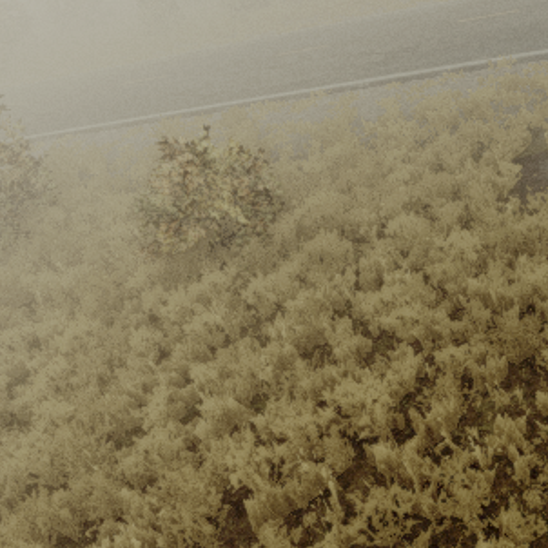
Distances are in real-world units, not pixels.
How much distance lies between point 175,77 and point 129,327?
1313 cm

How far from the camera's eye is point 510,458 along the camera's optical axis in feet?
16.9

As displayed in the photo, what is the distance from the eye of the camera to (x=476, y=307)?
238 inches

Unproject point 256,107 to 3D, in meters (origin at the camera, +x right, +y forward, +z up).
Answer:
(-0.42, 14.69, 4.26)

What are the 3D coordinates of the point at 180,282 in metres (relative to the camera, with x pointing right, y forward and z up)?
(-1.30, 9.10, -0.05)

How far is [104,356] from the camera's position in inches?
326

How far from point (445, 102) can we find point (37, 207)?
8.33m

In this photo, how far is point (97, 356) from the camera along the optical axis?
832cm

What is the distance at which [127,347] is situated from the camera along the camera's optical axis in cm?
826

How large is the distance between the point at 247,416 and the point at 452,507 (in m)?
2.47

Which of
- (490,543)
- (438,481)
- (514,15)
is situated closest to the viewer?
(490,543)

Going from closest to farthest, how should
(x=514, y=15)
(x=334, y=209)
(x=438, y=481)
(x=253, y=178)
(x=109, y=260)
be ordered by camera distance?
1. (x=438, y=481)
2. (x=334, y=209)
3. (x=253, y=178)
4. (x=109, y=260)
5. (x=514, y=15)

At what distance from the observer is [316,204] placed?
8932 mm

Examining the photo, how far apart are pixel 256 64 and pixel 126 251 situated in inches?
393

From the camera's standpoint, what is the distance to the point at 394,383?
5.93 meters

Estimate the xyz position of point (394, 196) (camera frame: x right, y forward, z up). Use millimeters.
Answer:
(1795, 8392, 1143)

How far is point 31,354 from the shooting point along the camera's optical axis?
8.96 m

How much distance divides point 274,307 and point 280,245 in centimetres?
116

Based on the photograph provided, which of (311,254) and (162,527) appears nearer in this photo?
(162,527)

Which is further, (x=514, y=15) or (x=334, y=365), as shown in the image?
(x=514, y=15)

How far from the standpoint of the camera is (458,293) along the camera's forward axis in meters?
6.94

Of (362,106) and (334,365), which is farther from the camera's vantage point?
(362,106)

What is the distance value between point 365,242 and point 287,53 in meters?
11.1
